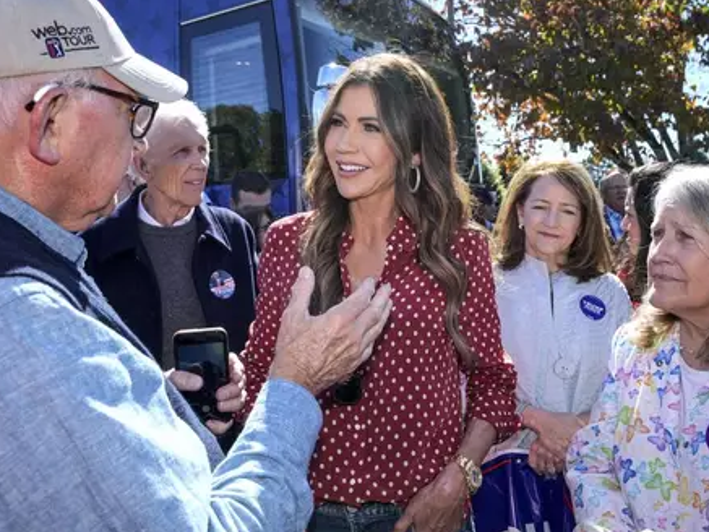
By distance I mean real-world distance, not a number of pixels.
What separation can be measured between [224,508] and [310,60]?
546cm

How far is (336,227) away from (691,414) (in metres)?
1.21

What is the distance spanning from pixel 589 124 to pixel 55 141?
952 centimetres

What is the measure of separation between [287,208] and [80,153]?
16.1ft

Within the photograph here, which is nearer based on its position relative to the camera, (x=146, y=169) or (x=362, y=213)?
(x=362, y=213)

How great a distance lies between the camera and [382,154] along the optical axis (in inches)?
92.5

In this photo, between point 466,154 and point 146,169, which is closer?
point 146,169

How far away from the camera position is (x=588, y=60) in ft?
31.9

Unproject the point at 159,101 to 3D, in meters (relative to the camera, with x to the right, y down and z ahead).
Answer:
(-0.36, -0.31, 1.40)

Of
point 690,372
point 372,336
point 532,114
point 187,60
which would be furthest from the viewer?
point 532,114

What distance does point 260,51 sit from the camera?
20.3 feet

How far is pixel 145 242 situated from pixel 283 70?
131 inches

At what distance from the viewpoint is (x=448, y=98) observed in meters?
8.12

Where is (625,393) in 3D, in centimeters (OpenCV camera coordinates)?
(84, 39, 222)

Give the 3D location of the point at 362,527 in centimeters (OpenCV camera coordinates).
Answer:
(2, 73, 205)

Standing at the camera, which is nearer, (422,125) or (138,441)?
(138,441)

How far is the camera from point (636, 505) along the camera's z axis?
2.04 m

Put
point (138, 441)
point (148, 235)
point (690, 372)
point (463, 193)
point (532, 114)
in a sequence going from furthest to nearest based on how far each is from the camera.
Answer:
1. point (532, 114)
2. point (148, 235)
3. point (463, 193)
4. point (690, 372)
5. point (138, 441)

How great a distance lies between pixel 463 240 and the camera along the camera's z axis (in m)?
2.35

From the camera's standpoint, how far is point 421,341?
7.03 ft

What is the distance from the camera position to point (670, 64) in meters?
9.99

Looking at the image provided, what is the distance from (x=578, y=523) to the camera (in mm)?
2157

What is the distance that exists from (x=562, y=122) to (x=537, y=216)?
7209 millimetres
